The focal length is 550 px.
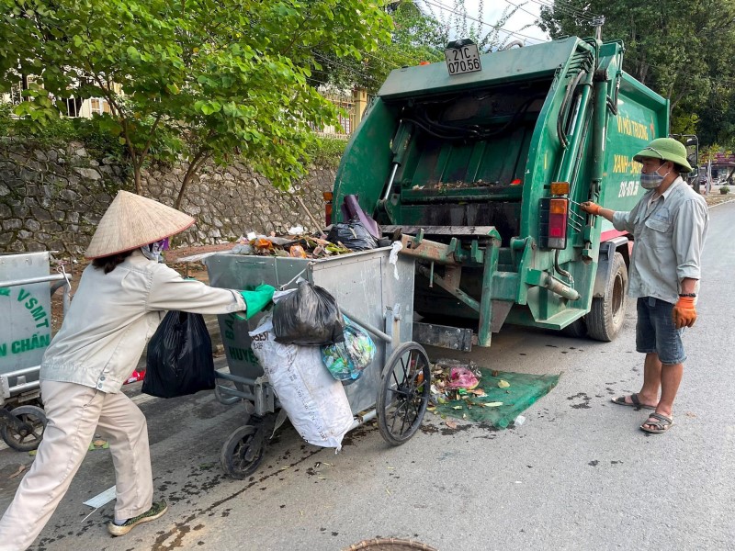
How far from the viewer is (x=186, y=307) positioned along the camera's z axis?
241cm

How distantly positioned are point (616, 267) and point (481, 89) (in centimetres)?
211

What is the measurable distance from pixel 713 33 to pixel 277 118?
16658 millimetres

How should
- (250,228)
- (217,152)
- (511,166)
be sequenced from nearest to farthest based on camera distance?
(511,166)
(217,152)
(250,228)

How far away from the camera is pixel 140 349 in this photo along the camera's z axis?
7.98 ft

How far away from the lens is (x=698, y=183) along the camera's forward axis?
7715 millimetres

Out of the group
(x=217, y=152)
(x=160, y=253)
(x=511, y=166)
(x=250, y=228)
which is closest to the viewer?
(x=160, y=253)

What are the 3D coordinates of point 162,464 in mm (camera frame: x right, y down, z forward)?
(-1175, 1080, 3135)

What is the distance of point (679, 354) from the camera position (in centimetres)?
342

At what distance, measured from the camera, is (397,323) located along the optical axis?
3.23m

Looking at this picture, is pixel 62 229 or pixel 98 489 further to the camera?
pixel 62 229

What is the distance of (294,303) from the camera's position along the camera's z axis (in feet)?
8.05

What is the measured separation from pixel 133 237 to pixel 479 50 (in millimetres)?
3205

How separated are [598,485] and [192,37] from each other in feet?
17.5

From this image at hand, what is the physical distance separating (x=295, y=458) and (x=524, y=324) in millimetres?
2065

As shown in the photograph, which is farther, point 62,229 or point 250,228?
point 250,228

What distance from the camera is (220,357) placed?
515cm

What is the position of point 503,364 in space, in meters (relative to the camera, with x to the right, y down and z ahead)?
(1.17, 0.76, 4.70)

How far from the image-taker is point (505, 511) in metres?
2.57

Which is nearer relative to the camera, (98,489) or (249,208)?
(98,489)

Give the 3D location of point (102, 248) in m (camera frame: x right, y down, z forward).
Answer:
(-1.12, -0.11, 2.31)

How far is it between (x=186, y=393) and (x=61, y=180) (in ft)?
24.0

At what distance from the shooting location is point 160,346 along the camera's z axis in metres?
2.70
